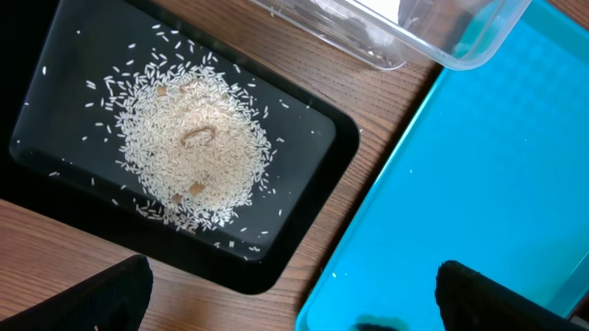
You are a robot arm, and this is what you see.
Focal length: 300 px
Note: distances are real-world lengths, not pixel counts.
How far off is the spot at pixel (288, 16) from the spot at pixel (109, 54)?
15.1 centimetres.

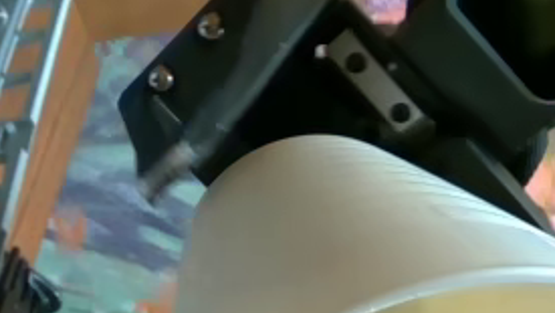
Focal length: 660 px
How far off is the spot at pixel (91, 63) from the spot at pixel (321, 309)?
81.5 centimetres.

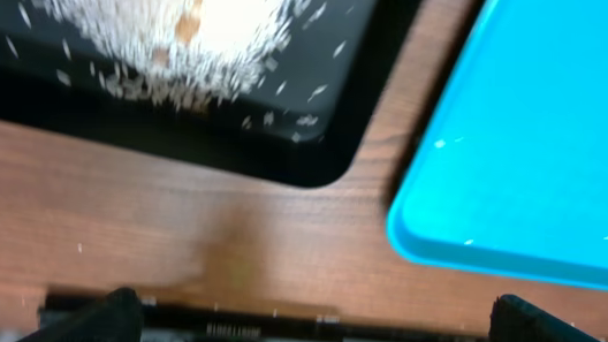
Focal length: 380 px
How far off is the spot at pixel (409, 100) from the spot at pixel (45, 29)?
20.5 centimetres.

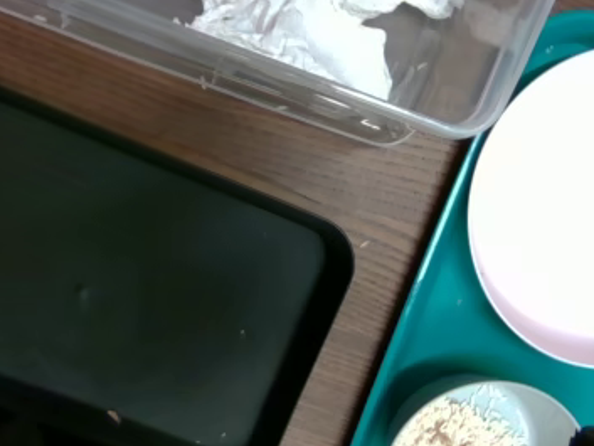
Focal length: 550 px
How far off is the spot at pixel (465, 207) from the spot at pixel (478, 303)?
6.0 centimetres.

